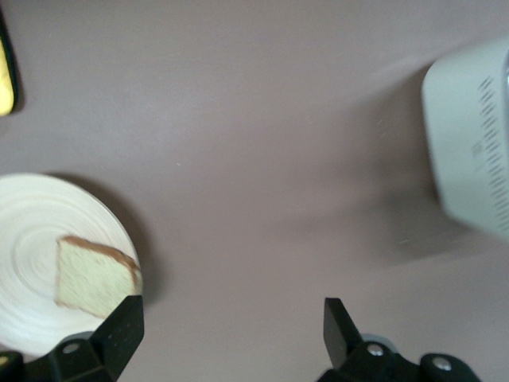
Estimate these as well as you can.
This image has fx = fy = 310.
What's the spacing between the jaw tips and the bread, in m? The gap is 0.395 m.
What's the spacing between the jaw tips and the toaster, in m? The gap is 0.347 m.
